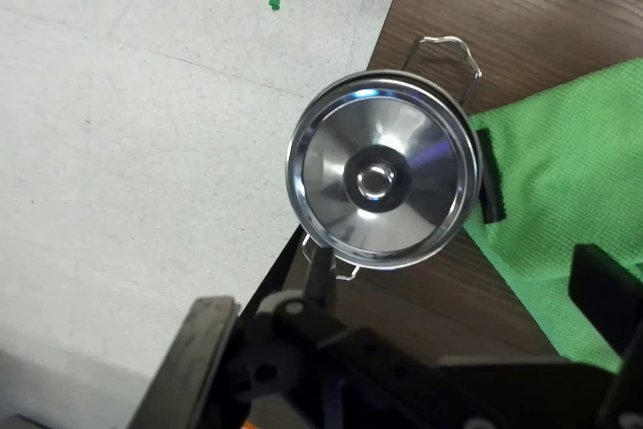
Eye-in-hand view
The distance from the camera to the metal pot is 218mm.
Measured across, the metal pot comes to 100mm.
